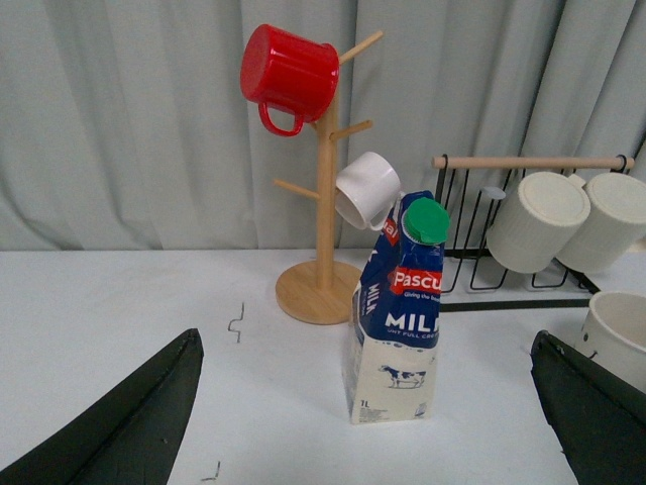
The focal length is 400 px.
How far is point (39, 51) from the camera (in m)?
0.430
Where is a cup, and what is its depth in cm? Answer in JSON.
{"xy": [288, 71], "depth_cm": 34.1}
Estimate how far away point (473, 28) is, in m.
0.456
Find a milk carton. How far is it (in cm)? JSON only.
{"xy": [391, 349], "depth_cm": 30.7}
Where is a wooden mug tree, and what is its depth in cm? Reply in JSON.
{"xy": [315, 290], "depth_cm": 52.0}
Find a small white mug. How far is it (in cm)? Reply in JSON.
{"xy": [616, 224], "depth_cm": 42.2}
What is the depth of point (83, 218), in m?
0.567
